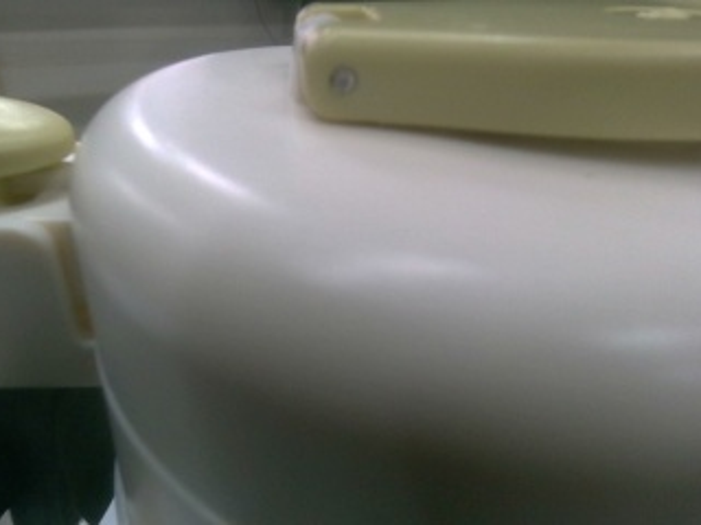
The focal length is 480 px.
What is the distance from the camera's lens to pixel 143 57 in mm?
1251

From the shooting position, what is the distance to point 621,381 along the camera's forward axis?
4.4 cm

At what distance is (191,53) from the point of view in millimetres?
1318

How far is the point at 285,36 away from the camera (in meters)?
1.49

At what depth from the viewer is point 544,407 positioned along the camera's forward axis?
4.4cm

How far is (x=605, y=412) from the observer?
44 mm

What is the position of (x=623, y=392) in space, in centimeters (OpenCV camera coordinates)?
(2.5, 1.2, 4.4)

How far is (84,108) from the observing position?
3.991 ft

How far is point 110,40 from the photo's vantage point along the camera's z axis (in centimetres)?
118.2
